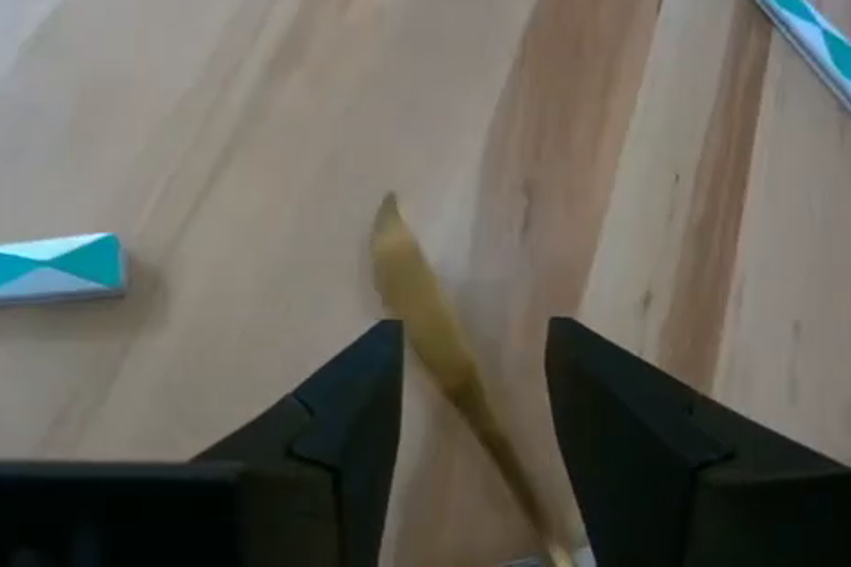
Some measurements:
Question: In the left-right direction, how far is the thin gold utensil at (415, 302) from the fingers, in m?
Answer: From here, 0.014 metres to the left.

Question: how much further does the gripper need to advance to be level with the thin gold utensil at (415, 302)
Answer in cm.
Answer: 5.2 centimetres.

